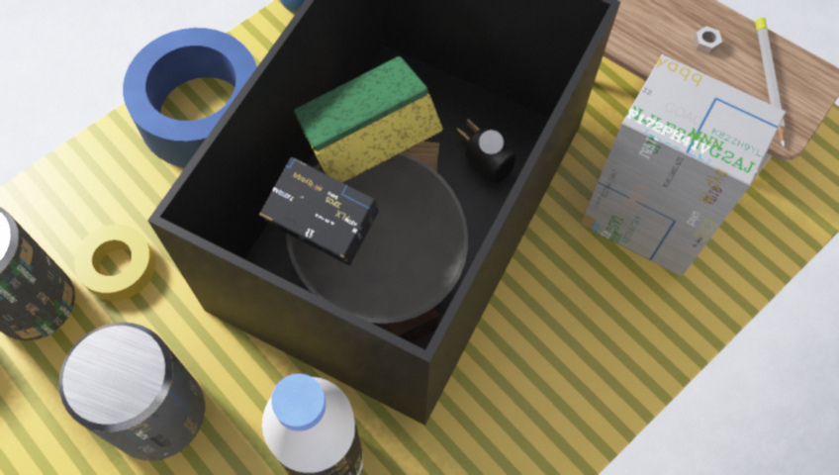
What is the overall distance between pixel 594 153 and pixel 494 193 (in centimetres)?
9.8

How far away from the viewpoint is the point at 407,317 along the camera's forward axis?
0.639 m

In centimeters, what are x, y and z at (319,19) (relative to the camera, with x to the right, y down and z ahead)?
(-7.4, -16.1, 65.4)

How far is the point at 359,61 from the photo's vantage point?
776 mm

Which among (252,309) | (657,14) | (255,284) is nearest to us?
(255,284)

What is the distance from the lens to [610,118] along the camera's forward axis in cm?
79.1

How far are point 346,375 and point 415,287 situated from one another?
85 millimetres

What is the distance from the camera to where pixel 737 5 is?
6.617 ft

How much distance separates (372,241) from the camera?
2.288 feet

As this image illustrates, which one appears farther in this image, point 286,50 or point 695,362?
point 695,362

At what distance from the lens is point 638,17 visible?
753 millimetres

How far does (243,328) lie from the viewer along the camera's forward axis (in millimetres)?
694

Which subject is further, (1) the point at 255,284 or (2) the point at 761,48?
(2) the point at 761,48

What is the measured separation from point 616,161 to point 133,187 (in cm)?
40.6

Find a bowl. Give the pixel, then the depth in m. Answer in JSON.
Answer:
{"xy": [395, 246], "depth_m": 0.701}

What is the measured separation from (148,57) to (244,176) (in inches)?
7.07

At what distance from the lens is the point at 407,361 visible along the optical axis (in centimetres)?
54.4

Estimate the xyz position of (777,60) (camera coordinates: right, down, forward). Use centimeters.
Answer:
(29.8, -14.7, 73.6)
